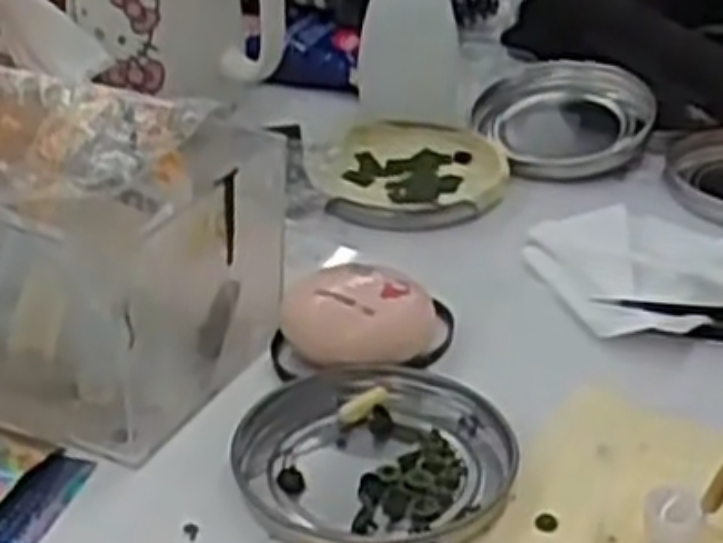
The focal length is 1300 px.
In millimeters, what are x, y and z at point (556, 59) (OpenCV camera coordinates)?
(89, -97, 595)

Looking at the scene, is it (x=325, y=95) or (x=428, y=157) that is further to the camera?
(x=325, y=95)

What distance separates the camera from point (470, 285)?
0.461 meters

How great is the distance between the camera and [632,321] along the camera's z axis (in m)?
0.433

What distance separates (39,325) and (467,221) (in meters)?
0.194

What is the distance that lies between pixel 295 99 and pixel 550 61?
120 millimetres

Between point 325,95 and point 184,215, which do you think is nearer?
point 184,215

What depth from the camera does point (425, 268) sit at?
469 millimetres

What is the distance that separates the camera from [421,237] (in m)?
0.491

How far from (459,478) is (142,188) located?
0.140 metres

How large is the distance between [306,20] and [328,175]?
14.2 cm

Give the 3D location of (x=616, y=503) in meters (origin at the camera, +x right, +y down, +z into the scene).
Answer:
(0.063, 0.058, 0.320)

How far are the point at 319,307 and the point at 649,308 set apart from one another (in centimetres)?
11.7

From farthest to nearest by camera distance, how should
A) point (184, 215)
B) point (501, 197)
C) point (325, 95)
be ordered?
1. point (325, 95)
2. point (501, 197)
3. point (184, 215)

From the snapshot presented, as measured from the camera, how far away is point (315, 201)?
508mm

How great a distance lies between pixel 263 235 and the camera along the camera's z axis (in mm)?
420

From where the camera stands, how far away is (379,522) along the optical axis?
351 millimetres

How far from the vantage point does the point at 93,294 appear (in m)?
0.349

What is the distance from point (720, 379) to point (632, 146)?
0.147 meters

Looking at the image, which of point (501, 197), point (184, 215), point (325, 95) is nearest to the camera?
point (184, 215)

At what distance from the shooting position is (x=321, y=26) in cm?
64.5

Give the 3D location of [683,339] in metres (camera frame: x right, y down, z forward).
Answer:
(0.107, 0.023, 0.430)
